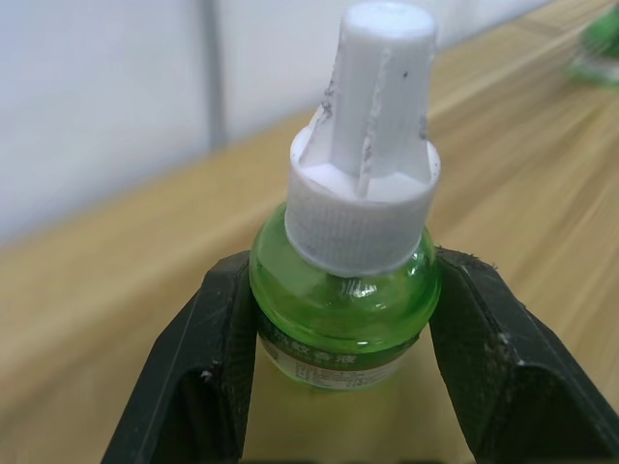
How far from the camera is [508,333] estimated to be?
2.42 inches

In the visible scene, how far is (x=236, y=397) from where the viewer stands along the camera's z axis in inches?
2.58

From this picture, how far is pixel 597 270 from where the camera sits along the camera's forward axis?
0.412ft

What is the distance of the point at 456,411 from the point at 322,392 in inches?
1.06

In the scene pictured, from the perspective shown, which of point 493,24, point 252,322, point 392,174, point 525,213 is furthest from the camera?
point 493,24

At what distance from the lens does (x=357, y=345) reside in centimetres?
7.1

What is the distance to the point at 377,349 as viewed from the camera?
0.235 ft

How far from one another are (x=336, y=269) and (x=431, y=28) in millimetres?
39

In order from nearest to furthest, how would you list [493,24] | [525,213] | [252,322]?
[252,322], [525,213], [493,24]

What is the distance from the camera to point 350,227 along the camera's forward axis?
0.198 feet

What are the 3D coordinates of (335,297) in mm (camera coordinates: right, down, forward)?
(5, 12, 69)

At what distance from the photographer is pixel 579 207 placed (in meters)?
0.146

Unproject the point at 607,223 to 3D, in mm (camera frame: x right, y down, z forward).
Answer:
(111, -3, 140)

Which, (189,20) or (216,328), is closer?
(216,328)

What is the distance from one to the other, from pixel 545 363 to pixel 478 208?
97mm

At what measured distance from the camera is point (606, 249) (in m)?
0.131

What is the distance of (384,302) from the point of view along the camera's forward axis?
2.76 inches

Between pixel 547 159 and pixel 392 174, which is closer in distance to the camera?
pixel 392 174

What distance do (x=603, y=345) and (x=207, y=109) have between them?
7.07 inches

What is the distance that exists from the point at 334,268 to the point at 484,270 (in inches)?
1.20

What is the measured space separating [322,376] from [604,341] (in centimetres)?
8.9

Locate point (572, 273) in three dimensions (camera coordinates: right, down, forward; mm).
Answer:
(87, 14, 125)
